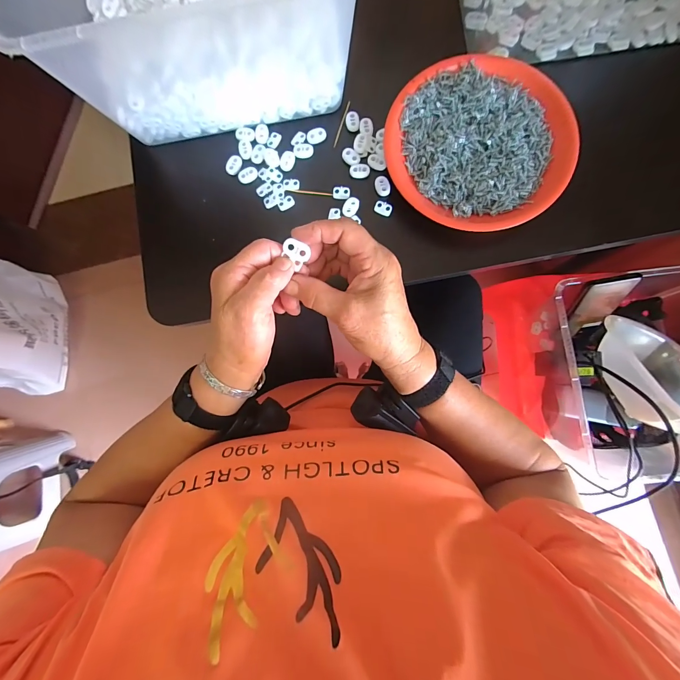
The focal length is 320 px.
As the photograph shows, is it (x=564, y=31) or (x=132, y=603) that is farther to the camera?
(x=564, y=31)

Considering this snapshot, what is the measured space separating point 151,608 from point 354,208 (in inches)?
14.35

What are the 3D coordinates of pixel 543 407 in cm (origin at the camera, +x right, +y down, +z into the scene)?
(37.8, 12.5, 59.7)

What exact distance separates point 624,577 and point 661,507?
126.9 cm

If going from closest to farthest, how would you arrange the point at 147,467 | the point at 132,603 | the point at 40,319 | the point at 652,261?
the point at 132,603 → the point at 147,467 → the point at 652,261 → the point at 40,319

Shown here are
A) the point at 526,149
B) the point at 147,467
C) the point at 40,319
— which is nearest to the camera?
the point at 147,467

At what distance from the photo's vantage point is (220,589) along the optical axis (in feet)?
0.57

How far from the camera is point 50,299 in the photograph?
1.14m

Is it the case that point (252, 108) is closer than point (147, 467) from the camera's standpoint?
No

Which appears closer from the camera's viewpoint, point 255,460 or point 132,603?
point 132,603

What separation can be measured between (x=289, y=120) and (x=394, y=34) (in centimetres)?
24.5

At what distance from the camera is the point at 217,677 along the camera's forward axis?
141 millimetres

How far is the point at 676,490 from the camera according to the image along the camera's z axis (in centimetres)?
95.6

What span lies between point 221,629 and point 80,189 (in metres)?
1.69

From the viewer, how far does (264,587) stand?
170mm

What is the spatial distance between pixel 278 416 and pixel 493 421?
20.0 centimetres

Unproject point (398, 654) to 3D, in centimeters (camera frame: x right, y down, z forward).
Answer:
(2.7, 14.5, 14.8)

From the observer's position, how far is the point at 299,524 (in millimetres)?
198

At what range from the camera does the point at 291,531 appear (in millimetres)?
194

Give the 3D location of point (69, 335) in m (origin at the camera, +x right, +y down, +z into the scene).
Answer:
(-0.964, -0.017, 1.143)

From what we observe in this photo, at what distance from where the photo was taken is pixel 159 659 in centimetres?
14.8

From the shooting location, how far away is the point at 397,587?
169 millimetres

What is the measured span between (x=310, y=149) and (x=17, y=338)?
3.490ft
